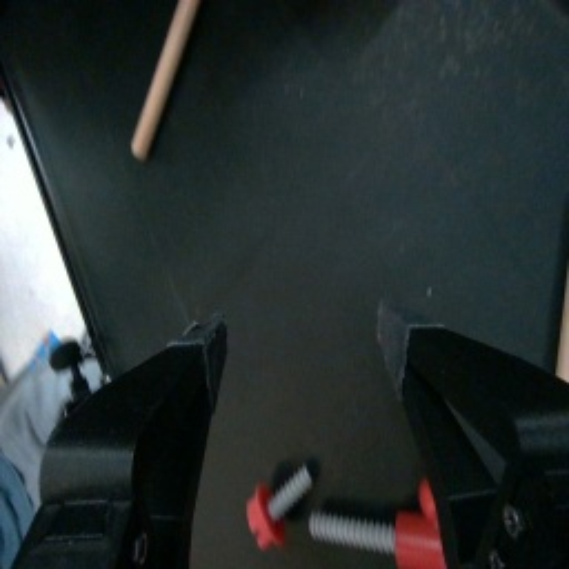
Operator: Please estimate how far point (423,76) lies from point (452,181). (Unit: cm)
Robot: ~5.0 centimetres
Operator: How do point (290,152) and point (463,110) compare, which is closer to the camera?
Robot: Point (463,110)
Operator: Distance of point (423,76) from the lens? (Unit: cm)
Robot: ~20.5 centimetres
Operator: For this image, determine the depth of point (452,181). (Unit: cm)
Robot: ~20.3 centimetres
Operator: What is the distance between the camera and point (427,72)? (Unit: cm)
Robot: ~20.5 centimetres
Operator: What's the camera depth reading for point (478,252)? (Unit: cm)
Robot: ~19.8 centimetres
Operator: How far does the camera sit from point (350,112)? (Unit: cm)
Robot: ~22.5 centimetres
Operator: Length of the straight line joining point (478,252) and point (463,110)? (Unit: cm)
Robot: ~6.1 centimetres
